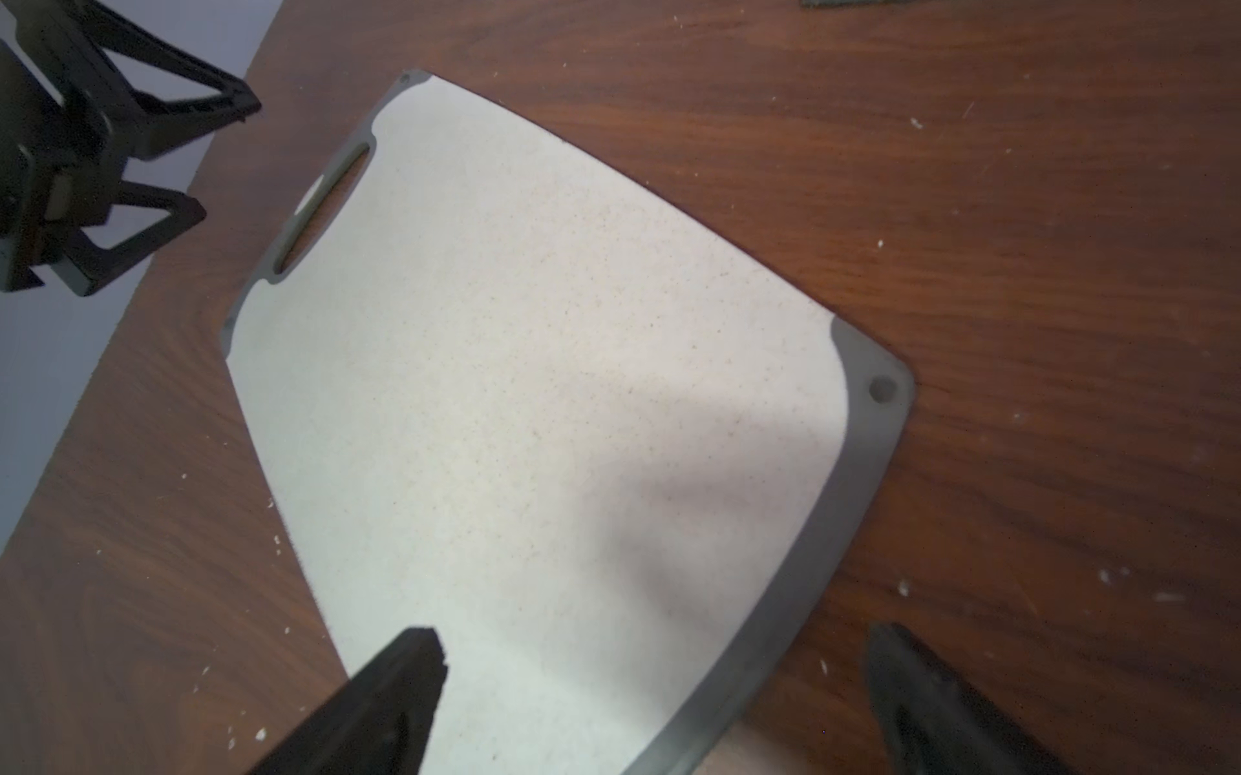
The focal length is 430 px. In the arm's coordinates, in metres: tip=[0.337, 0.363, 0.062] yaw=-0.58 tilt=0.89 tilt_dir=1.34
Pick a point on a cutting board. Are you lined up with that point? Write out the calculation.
Cutting board: pixel (575, 431)
Where the gripper would land if lowered vertically: (691, 618)
Error right in the picture: about -0.041 m
Error up in the picture: about 0.058 m
Picture right, in the arm's axes = (cos(yaw), sin(yaw)) = (cos(-0.58), sin(-0.58)) = (0.836, -0.548)
Picture up, in the arm's axes = (-sin(yaw), cos(yaw)) = (0.548, 0.836)
Move = error right * picture right + error up * picture up = -0.041 * (0.836, -0.548) + 0.058 * (0.548, 0.836) = (-0.002, 0.071) m
Goal = tip + move = (0.337, 0.363) + (-0.002, 0.071) = (0.335, 0.434) m
Length of the move = sqrt((-0.002)^2 + 0.071^2) = 0.071 m
Lined up (within 0.02 m)? 0.071 >= 0.02, so no
